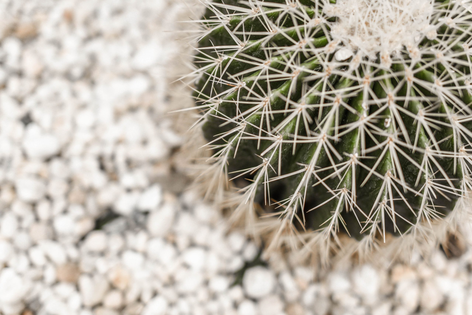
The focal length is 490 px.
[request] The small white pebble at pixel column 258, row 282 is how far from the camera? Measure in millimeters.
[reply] 206 millimeters.
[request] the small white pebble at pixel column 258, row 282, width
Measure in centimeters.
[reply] 1.3 centimeters.
